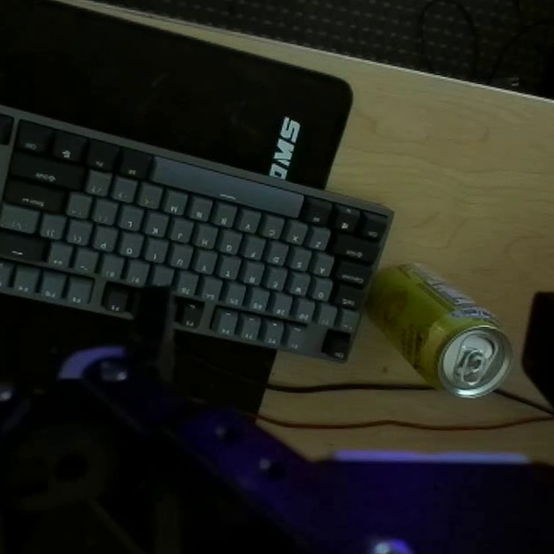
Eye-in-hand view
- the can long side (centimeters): 13
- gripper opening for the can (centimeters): 6
